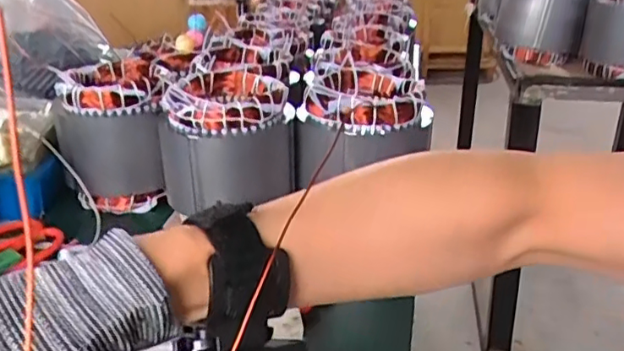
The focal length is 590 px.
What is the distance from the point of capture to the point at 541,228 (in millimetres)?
290

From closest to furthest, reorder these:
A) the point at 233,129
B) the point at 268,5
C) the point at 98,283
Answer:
1. the point at 98,283
2. the point at 233,129
3. the point at 268,5

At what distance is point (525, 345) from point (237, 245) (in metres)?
1.263

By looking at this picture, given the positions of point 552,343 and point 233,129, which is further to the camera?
point 552,343

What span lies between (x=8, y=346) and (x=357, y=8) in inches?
37.77

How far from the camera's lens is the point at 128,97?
66.3cm

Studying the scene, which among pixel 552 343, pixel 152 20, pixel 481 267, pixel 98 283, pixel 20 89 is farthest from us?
pixel 152 20

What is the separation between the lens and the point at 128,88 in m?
0.669

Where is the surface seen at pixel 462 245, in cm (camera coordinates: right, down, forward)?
(7.4, 3.5, 29.0)

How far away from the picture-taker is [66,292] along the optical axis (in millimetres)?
215

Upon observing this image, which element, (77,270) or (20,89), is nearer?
(77,270)

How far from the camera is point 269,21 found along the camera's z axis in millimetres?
1120

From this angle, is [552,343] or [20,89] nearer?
[20,89]

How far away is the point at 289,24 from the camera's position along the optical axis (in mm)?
1056

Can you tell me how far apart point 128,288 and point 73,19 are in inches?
27.98

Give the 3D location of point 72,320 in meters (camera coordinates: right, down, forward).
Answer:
(-0.086, 0.052, 0.210)

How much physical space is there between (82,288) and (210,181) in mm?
412

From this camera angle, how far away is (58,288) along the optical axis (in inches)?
8.48

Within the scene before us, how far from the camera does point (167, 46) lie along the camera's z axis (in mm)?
941

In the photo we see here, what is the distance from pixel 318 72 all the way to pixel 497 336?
81.5 centimetres

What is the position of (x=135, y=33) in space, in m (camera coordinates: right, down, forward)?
(-0.468, -0.378, 1.565)

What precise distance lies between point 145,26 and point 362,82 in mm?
993

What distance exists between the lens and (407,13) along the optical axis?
3.443 ft
